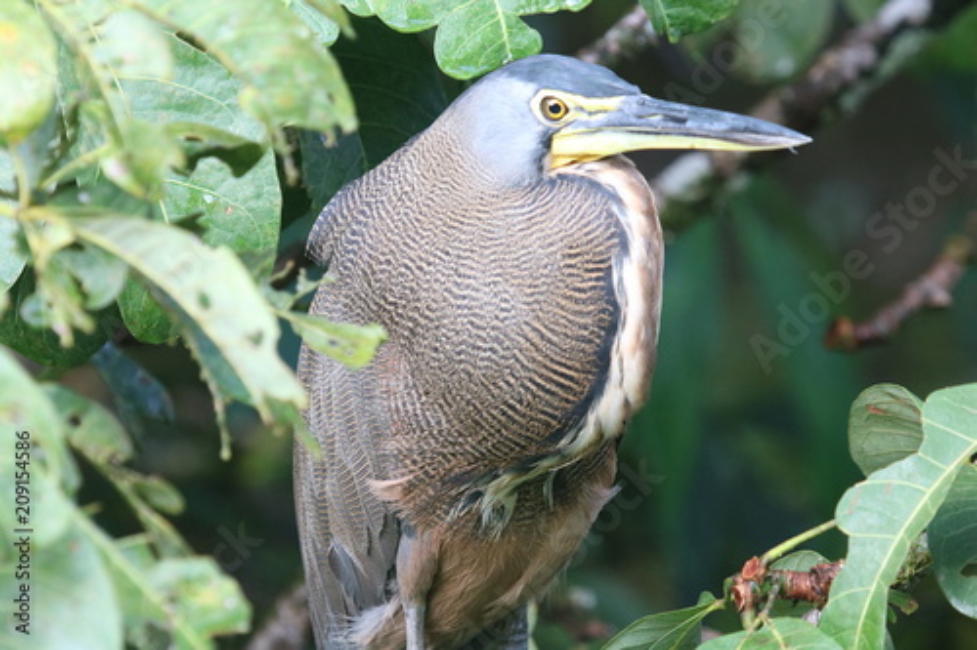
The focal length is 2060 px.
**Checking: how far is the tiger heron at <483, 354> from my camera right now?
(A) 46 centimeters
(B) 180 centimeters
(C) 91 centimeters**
(C)

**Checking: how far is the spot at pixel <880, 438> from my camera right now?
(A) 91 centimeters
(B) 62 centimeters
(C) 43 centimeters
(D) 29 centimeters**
(A)

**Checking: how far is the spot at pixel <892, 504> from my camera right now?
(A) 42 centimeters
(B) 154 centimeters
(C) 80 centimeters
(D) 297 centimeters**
(C)

